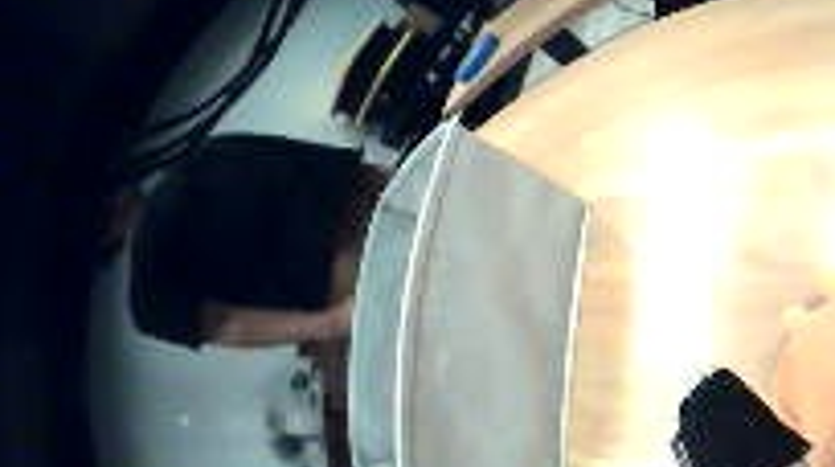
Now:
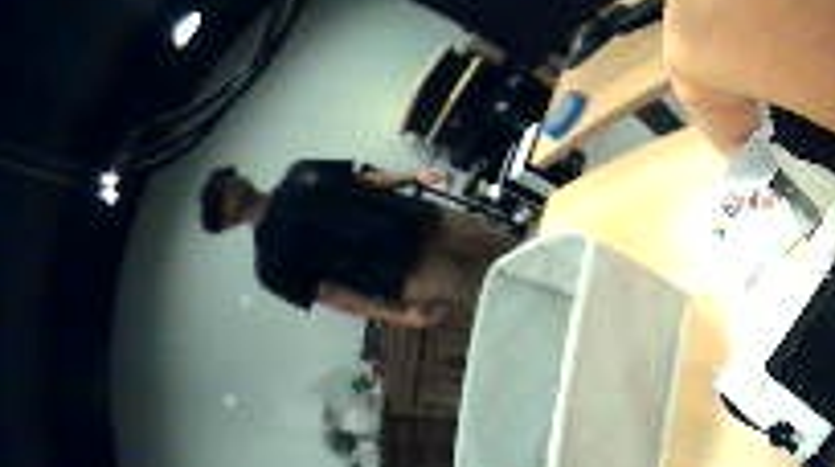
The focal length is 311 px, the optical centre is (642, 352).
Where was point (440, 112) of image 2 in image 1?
[370, 88]
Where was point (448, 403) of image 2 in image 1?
hidden
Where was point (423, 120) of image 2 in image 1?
[353, 99]
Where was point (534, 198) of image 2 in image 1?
hidden
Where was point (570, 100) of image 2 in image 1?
[483, 43]
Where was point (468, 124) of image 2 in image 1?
[398, 99]
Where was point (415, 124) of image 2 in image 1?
[345, 104]
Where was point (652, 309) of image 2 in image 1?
[536, 211]
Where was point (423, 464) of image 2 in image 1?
hidden
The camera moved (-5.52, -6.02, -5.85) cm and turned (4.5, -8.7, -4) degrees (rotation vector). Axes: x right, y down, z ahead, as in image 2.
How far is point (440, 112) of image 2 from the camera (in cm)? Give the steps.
Same point in image 1: (370, 88)
Lens distortion: too large to triangulate
Depth ≈ 196.7 cm
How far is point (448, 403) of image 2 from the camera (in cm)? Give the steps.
Same point in image 1: hidden, so can't triangulate
Depth ≈ 204.8 cm
